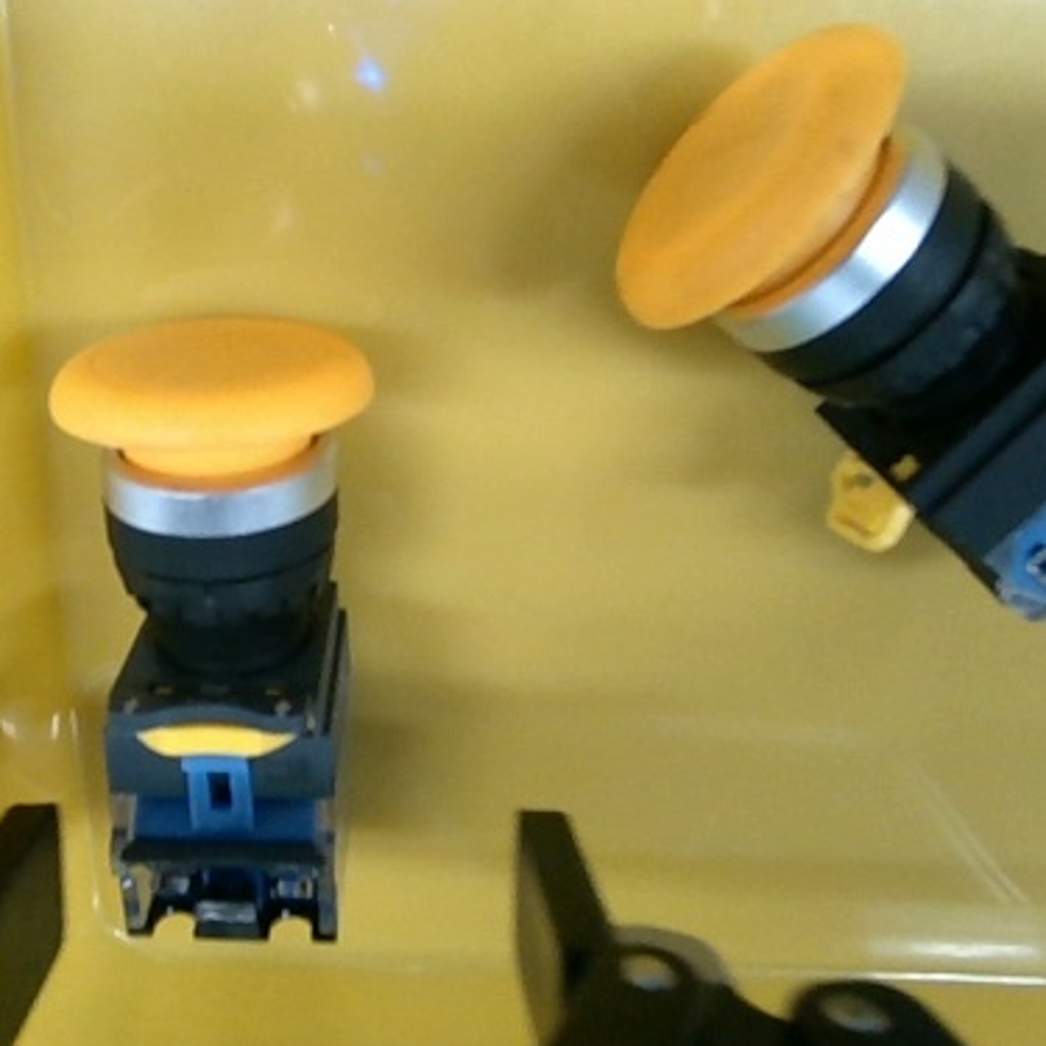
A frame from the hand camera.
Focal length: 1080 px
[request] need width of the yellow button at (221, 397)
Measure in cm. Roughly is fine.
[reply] about 4 centimeters
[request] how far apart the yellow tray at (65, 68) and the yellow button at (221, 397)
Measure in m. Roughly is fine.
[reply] about 0.05 meters
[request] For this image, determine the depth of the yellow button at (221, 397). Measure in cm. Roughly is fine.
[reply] about 12 centimeters
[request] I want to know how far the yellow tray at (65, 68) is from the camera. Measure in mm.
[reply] about 138 millimeters
